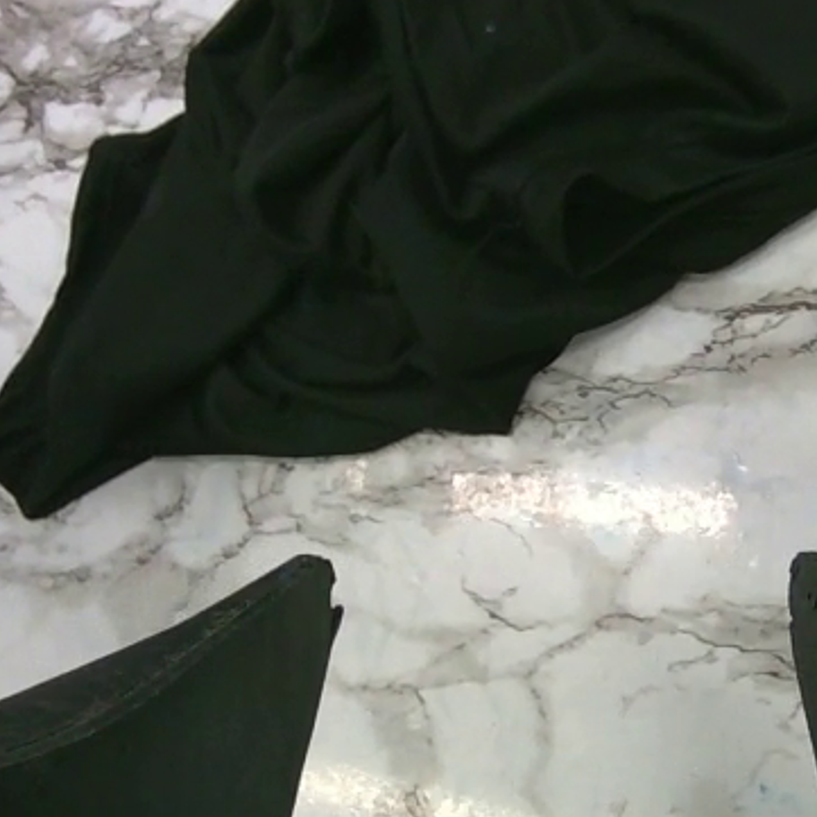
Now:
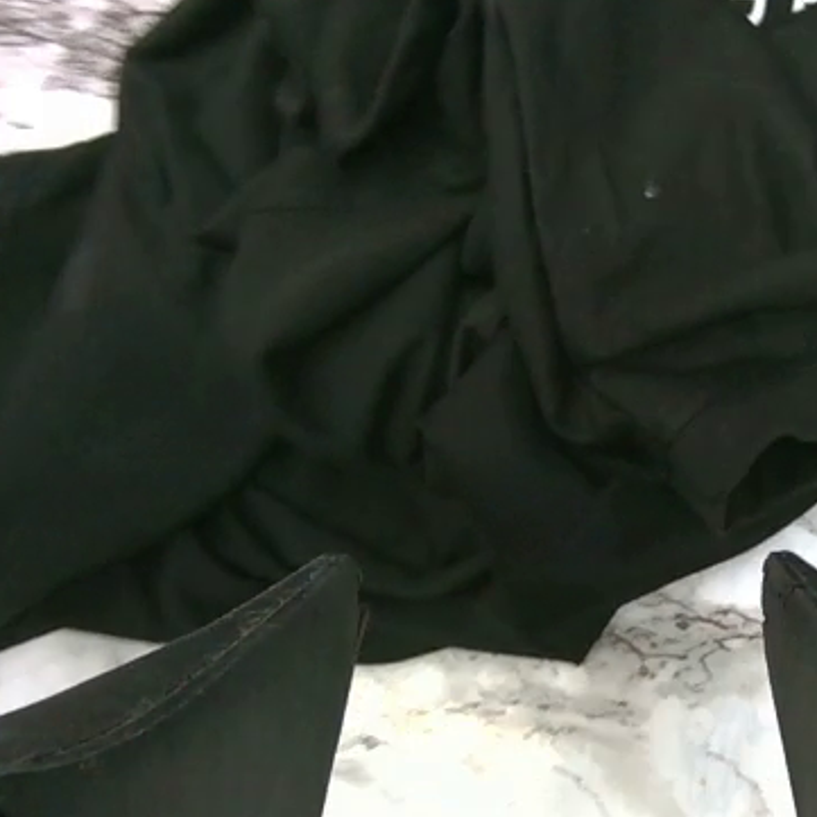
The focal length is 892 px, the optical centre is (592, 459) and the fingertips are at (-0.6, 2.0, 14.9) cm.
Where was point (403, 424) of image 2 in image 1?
[354, 233]
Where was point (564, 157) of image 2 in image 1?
[429, 12]
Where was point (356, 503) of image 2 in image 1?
[341, 326]
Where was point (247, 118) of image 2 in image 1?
[268, 77]
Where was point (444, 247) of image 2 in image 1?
[378, 115]
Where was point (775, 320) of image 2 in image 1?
[595, 112]
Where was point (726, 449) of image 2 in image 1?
[550, 188]
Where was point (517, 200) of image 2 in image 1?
[399, 43]
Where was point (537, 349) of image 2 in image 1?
[427, 147]
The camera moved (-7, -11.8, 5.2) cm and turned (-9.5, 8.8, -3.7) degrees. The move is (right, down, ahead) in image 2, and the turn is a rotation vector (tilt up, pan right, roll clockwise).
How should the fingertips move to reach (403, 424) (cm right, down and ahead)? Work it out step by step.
Same point in image 1: (354, 233)
Lens distortion: small
With the camera's turn undone = (354, 233) rotated by (9.5, -8.8, 3.7) degrees = (202, 27)
Shift in y = 27 - 424 = -397 px
Pixels from centre = 27 - 459 = -432 px
Depth = (focal length * move down - pixels from centre * move ahead) / shift = (892 * (-11.8) - (-432) * 5.2) / (-397) = (-10525.6 - (-2246.4)) / (-397) = -8279.2 / (-397) = 20.9 cm
Right of the camera = (x - centre x) * depth / focal length = (403 - 592) * 20.9 / 892 = -4.4 cm
Down from the camera = (y - centre y) * depth / focal length = (424 - 459) * 20.9 / 892 = -0.8 cm
Offset = (right, down, depth) - fingertips = (-4.4, -0.8, 20.9) - (-0.6, 2.0, 14.9) = (-3.8, -2.8, 6.0) cm
Between the fingers? no
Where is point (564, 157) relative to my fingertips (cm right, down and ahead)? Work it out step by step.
Same point in image 1: (429, 12)
Lens distortion: small
With the camera's turn undone = (429, 12) rotated by (9.5, -8.8, 3.7) degrees = (295, -233)
Shift in y = -233 - 157 = -390 px
Pixels from centre = -233 - 459 = -692 px
Depth = (focal length * move down - pixels from centre * move ahead) / shift = (892 * (-11.8) - (-692) * 5.2) / (-390) = (-10525.6 - (-3598.4)) / (-390) = -6927.2 / (-390) = 17.8 cm
Right of the camera = (x - centre x) * depth / focal length = (564 - 592) * 17.8 / 892 = -0.6 cm
Down from the camera = (y - centre y) * depth / focal length = (157 - 459) * 17.8 / 892 = -6.0 cm
Offset = (right, down, depth) - fingertips = (-0.6, -6.0, 17.8) - (-0.6, 2.0, 14.9) = (0.0, -8.0, 2.9) cm
Between the fingers? no
